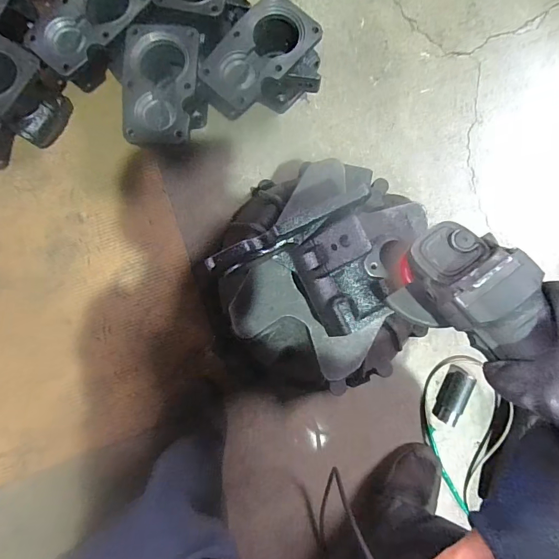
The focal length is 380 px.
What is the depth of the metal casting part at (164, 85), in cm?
57.4
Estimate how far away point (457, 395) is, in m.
0.613
